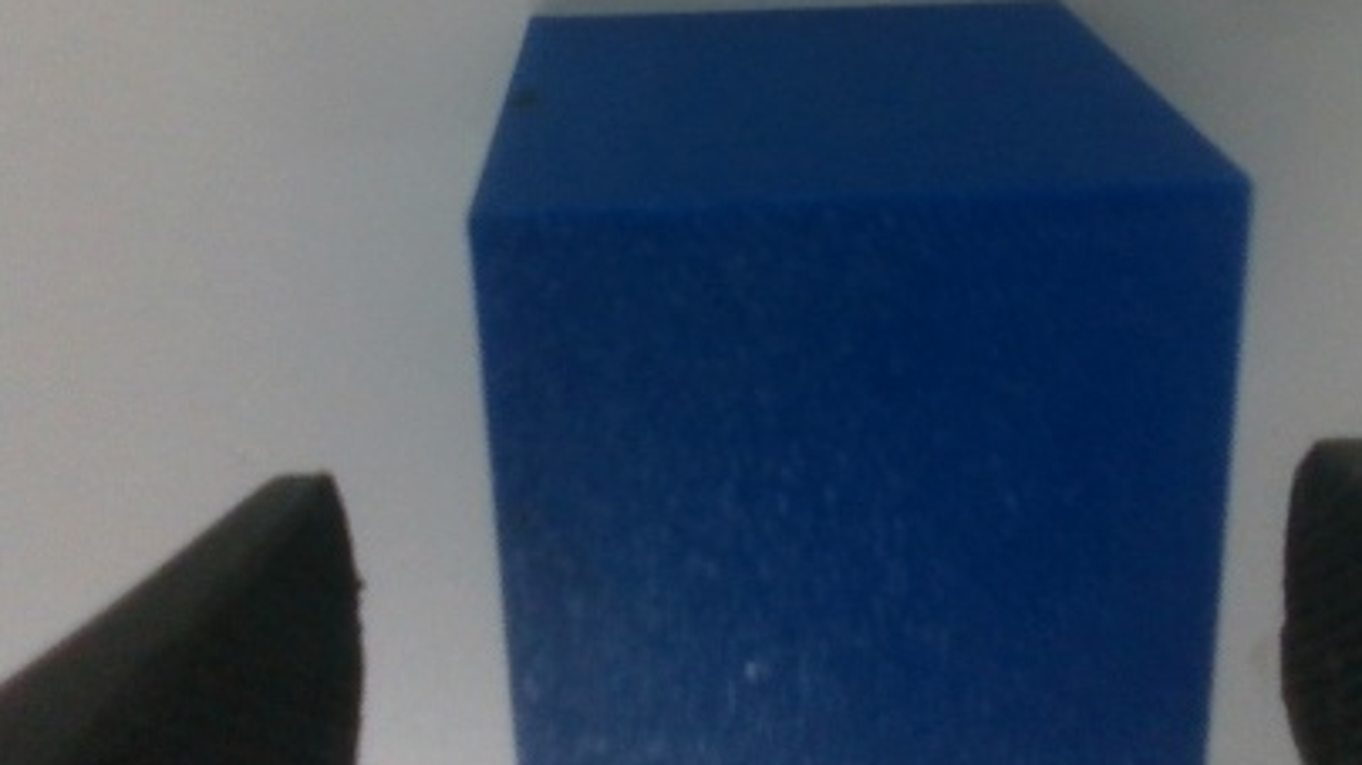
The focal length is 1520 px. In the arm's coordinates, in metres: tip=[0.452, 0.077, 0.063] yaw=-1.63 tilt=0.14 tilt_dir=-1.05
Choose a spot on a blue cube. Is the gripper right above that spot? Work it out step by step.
Blue cube: pixel (861, 227)
Spot straight below the gripper: (832, 590)
Offset right in the image ≈ 0.003 m
Offset up in the image ≈ 0.029 m
Image right, in the arm's axes = (cos(yaw), sin(yaw)) = (cos(-1.63), sin(-1.63)) = (-0.059, -0.998)
Image up, in the arm's axes = (-sin(yaw), cos(yaw)) = (0.998, -0.059)
Move = offset right × image right + offset up × image up = 0.003 × (-0.059, -0.998) + 0.029 × (0.998, -0.059) = (0.029, -0.005) m
Goal = tip + move = (0.452, 0.077) + (0.029, -0.005) = (0.481, 0.072) m
Distance to move = √(0.029² + (-0.005)²) = 0.029 m
Lined up (within 0.02 m)? 0.029 ≥ 0.02, so no
